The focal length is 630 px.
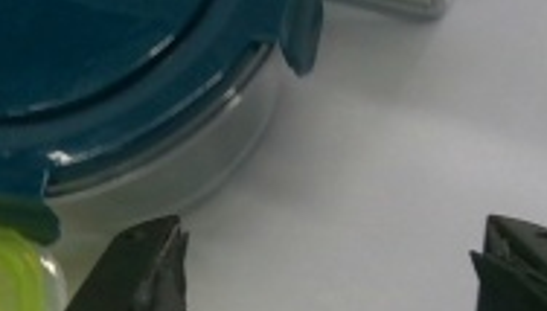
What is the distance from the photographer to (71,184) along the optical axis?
0.17m

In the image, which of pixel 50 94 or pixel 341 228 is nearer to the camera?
pixel 50 94

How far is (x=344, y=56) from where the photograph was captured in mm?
252

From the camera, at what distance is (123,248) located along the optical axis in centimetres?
9.3

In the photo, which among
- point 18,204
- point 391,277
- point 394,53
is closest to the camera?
point 18,204

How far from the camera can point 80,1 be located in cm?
19.3

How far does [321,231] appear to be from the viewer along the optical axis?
8.49 inches

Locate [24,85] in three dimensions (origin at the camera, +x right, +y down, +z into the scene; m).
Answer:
(-0.069, -0.019, 0.180)

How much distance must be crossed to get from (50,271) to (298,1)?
10.4cm

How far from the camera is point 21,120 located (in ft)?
0.58

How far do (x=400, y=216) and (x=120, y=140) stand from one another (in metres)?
0.10

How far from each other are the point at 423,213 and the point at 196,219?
79 millimetres

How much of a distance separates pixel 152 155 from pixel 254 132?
6.3cm

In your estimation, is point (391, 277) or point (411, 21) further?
point (411, 21)

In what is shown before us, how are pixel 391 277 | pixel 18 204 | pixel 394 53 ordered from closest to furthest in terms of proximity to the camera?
pixel 18 204 → pixel 391 277 → pixel 394 53

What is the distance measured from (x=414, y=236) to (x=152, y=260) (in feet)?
0.45

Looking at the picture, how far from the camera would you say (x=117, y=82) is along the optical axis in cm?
17.5

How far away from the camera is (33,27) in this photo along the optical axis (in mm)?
190

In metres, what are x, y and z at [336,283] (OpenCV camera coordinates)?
(0.021, 0.042, 0.205)

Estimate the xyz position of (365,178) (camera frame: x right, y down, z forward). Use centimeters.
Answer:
(3.2, 0.9, 22.3)

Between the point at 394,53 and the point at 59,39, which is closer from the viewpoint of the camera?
the point at 59,39

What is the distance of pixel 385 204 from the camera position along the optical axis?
21.7 centimetres

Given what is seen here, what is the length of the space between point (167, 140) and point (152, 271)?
0.09 meters
